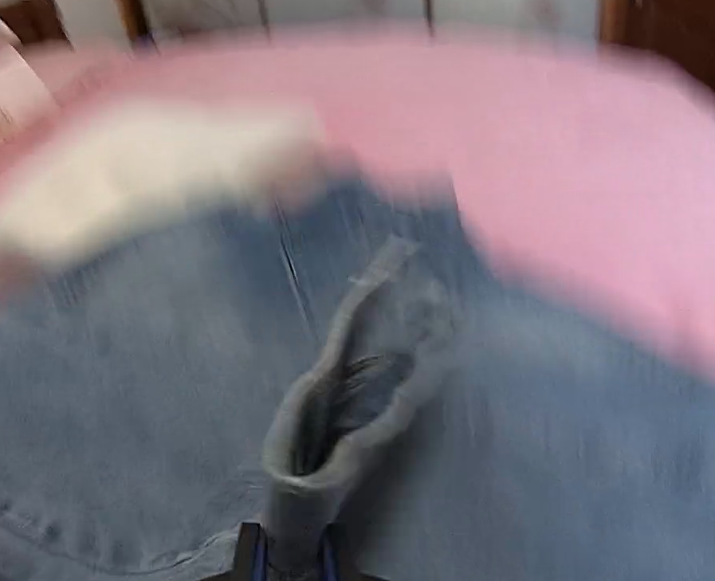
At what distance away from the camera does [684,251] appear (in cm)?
40.5

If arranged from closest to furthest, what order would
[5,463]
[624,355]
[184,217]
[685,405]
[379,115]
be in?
[5,463], [685,405], [624,355], [184,217], [379,115]

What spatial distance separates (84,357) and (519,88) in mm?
874

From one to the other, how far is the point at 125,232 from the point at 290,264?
12.7cm

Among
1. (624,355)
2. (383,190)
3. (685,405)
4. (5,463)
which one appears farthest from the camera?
(383,190)

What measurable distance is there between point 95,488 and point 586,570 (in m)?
0.250

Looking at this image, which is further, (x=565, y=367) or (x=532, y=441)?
(x=565, y=367)

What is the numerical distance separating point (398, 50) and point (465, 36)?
2.672 feet

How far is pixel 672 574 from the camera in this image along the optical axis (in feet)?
0.562

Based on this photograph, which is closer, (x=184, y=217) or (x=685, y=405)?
(x=685, y=405)

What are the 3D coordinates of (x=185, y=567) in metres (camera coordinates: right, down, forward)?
(-0.073, 0.116, 0.175)

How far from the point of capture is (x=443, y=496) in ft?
0.706

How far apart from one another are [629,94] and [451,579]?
3.738ft

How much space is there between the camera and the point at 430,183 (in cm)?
48.4

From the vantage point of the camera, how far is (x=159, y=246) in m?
0.321

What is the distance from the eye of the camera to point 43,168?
42.0 cm

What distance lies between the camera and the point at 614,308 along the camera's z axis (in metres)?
0.334

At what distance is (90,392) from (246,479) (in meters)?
0.125

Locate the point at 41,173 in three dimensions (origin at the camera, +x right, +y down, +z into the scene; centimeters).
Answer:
(-30.7, -13.8, 41.3)

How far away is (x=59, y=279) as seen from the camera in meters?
0.329

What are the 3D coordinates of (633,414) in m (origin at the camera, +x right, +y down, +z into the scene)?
(0.167, 0.063, 0.254)

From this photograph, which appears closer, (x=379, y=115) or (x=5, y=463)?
(x=5, y=463)

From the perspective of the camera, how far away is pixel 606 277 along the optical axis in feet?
1.192
